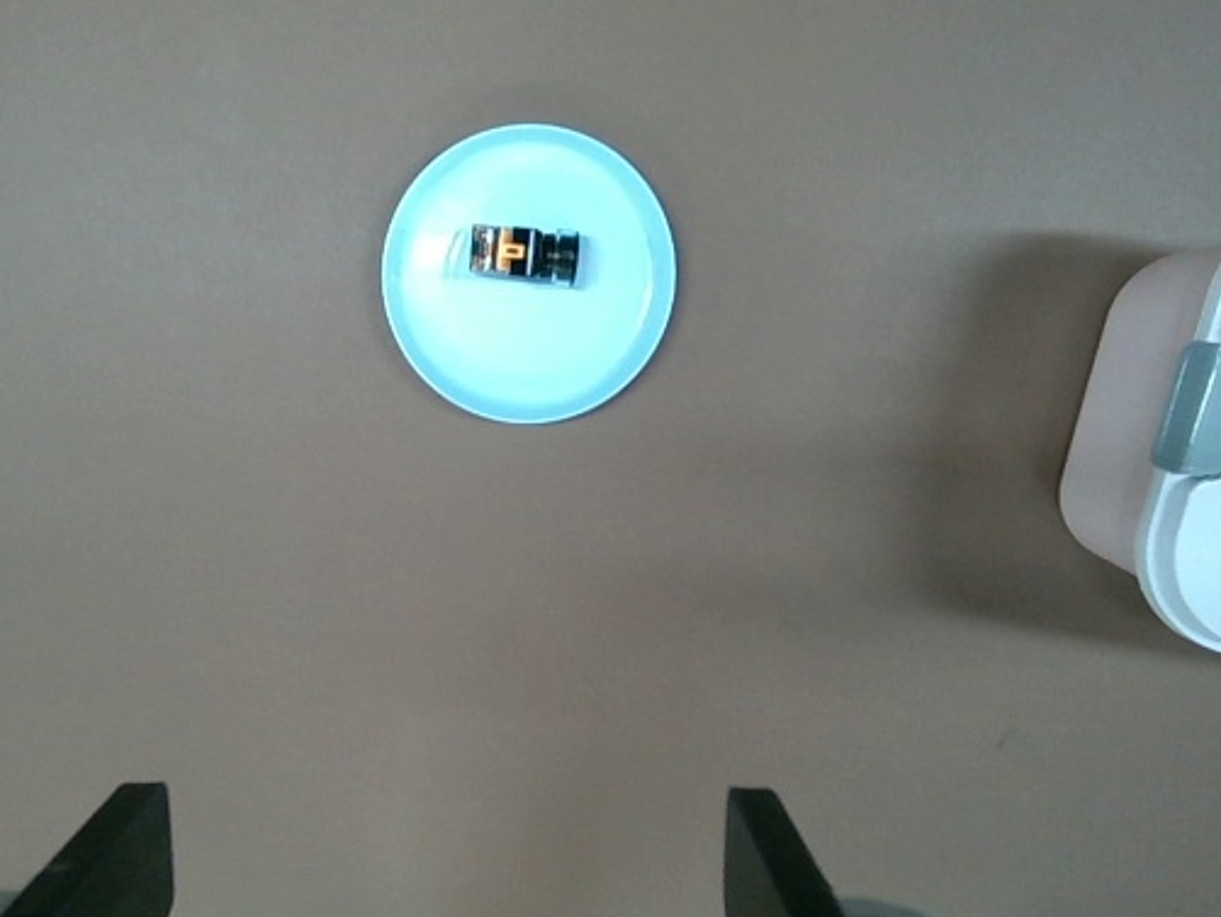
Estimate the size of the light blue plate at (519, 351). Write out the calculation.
Real size ≈ 18.5 cm
Edges: (529, 125), (529, 422)
Size in pixels = 422 - 125 = 297 px
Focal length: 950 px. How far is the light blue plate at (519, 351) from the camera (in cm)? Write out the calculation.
Distance = focal length * real size / size in pixels = 950 * 18.5 / 297 = 59.2 cm
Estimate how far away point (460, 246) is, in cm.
60.1
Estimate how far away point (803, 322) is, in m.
0.608
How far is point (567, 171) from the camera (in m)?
0.589
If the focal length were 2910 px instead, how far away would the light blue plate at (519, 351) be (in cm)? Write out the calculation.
Distance = focal length * real size / size in pixels = 2910 * 18.5 / 297 = 181.3 cm
